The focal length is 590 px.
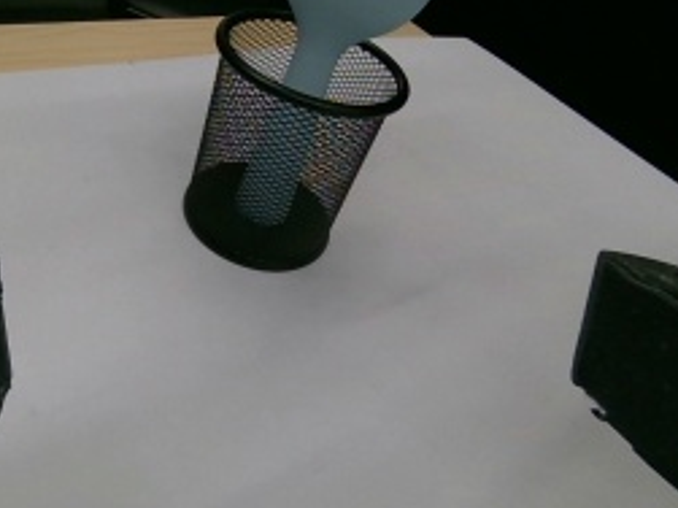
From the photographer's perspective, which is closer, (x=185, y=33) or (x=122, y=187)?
(x=122, y=187)

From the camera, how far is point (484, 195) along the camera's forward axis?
1.414 feet

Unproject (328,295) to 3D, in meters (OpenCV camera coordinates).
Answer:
(-0.006, 0.022, 0.304)

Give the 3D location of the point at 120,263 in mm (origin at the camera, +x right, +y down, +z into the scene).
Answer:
(-104, 4, 268)

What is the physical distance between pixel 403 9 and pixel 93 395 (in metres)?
0.20

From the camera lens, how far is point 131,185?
310 mm

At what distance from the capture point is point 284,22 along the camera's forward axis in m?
0.29

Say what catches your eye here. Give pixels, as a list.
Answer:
- mesh cup (295, 149)

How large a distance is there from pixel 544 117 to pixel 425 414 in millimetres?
385

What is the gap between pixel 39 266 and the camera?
0.820ft

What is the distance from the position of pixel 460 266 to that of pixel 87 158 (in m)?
0.23

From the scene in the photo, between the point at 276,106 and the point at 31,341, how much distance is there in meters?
0.14

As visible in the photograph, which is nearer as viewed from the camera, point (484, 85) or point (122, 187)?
point (122, 187)

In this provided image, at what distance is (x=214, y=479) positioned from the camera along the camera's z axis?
0.697 feet

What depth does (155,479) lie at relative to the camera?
0.668 ft

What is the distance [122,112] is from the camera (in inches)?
13.94

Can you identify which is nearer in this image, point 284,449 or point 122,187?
point 284,449

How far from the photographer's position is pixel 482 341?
1.056 feet
